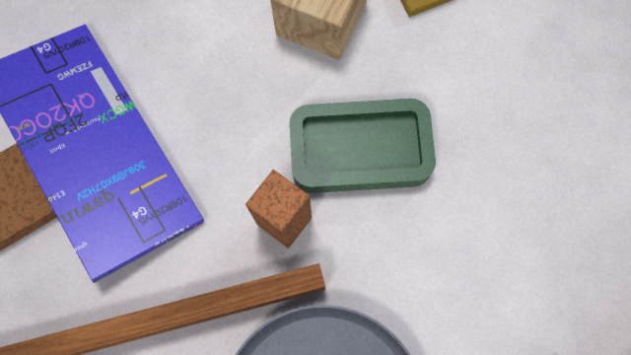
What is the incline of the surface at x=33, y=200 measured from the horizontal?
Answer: 0°.
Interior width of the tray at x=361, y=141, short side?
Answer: 3.6 cm.
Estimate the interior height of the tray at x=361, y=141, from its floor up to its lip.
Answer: 0.8 cm.
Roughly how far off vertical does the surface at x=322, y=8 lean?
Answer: 90°.
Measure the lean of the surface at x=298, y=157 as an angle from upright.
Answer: 90°.
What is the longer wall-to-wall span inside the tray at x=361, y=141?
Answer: 6.9 cm.
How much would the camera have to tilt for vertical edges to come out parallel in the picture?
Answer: 75°.
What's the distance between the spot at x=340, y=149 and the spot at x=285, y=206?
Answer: 7.7 cm.
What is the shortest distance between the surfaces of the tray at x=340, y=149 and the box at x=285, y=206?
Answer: 1.0 cm.
